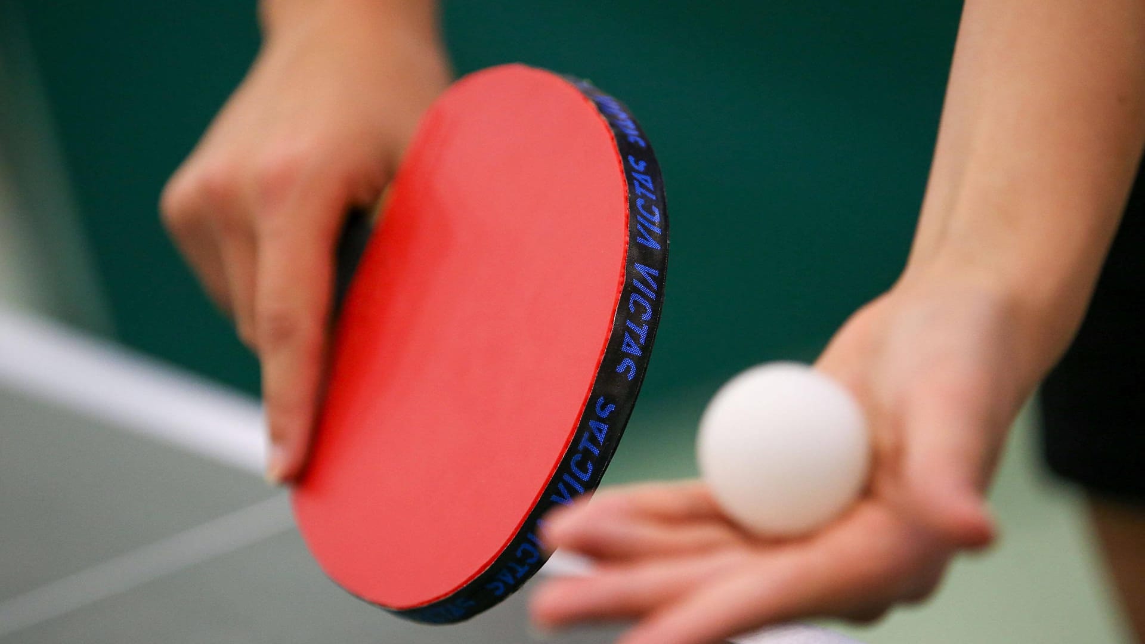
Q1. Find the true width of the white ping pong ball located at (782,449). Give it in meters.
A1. Something like 0.040 m.

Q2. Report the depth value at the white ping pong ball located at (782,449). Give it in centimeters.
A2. It's about 31.7 cm away.

